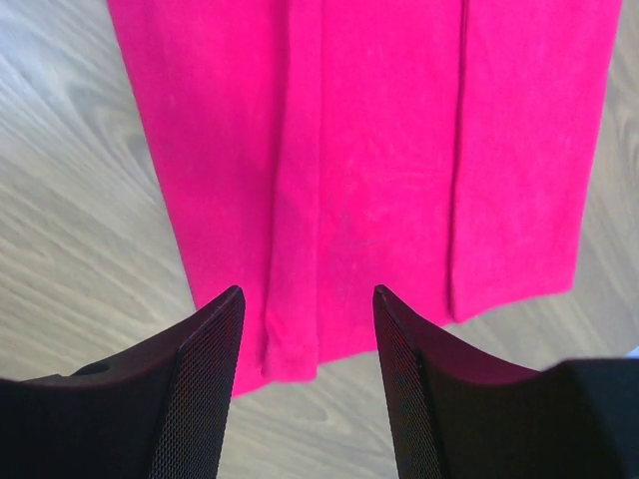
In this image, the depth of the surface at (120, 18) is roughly 158 mm.
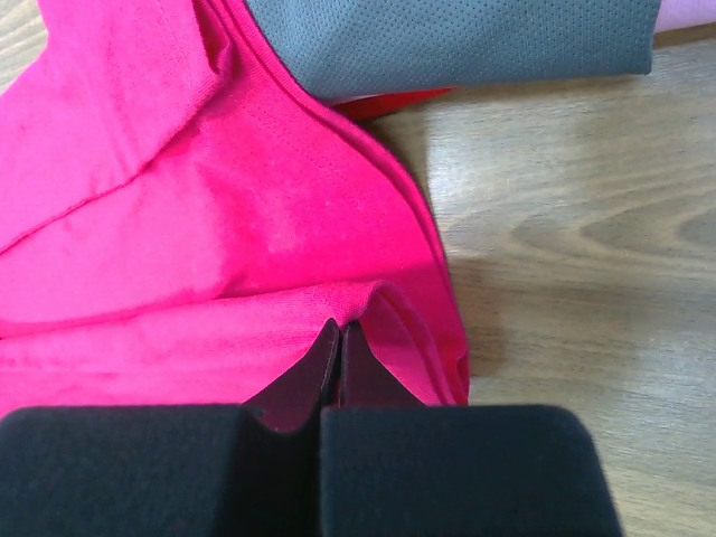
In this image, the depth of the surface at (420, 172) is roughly 175 mm.
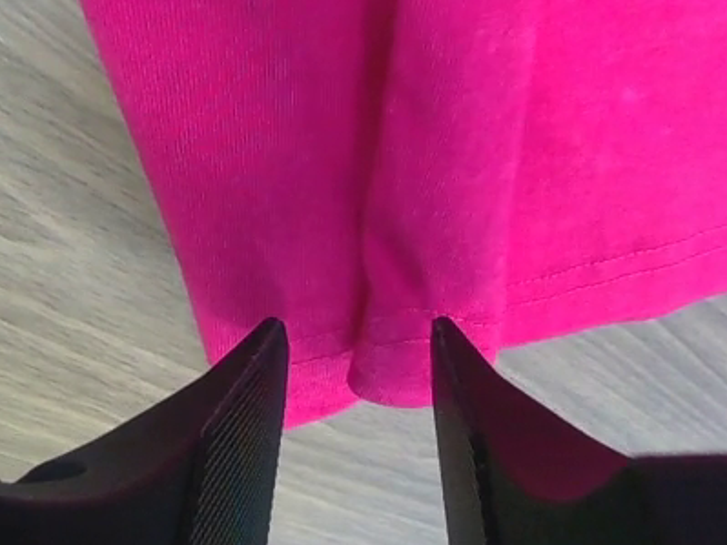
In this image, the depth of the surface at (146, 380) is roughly 178 mm.
